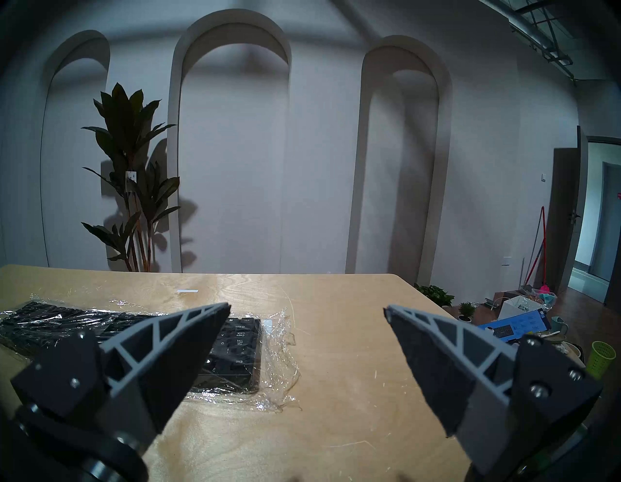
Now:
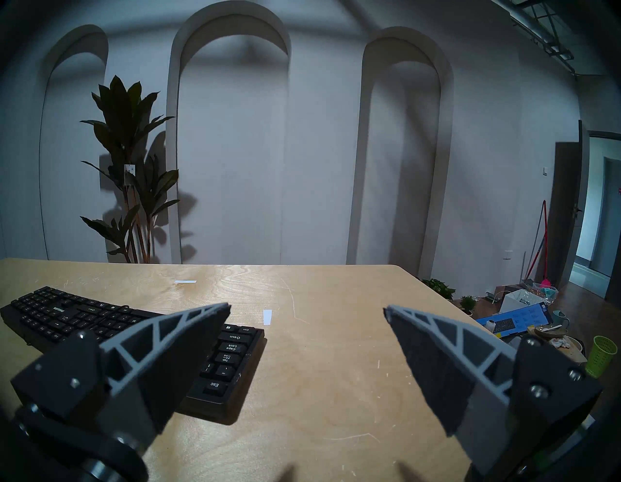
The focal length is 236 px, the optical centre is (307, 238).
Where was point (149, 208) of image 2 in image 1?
[149, 214]
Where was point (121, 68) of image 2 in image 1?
[122, 75]
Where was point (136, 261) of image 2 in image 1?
[136, 267]
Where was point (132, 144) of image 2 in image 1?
[134, 151]
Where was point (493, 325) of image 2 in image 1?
[491, 331]
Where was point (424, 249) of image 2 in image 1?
[423, 256]
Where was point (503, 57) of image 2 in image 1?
[501, 64]
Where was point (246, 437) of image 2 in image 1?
[248, 444]
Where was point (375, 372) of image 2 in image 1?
[372, 381]
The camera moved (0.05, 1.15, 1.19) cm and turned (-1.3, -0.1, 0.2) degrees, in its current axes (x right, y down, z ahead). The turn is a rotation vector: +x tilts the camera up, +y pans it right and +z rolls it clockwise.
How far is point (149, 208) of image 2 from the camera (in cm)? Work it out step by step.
Same point in image 1: (149, 214)
Lens distortion: too large to triangulate
Depth by eye ≈ 146.8 cm
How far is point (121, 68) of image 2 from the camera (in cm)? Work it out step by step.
Same point in image 1: (122, 75)
Lens distortion: too large to triangulate
Depth by eye ≈ 128.1 cm
